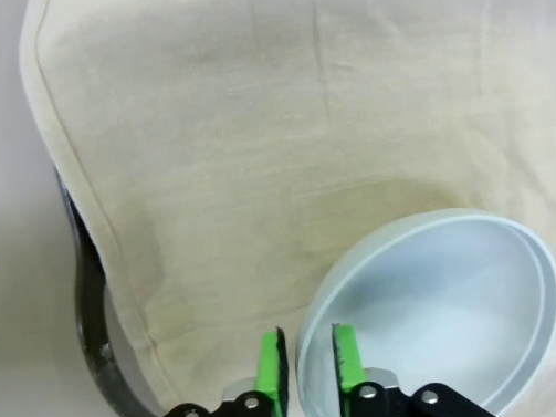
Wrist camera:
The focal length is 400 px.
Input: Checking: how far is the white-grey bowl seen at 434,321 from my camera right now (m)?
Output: 0.162
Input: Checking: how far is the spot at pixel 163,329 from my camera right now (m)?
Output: 0.176
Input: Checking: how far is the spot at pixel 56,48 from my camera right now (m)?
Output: 0.132
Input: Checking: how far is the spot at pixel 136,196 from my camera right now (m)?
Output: 0.157
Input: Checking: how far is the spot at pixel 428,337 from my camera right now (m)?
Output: 0.164
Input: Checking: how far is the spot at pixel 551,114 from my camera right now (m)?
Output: 0.183
